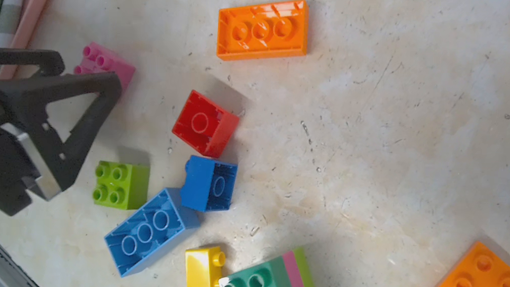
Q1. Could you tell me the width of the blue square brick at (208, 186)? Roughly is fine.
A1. About 3 centimeters

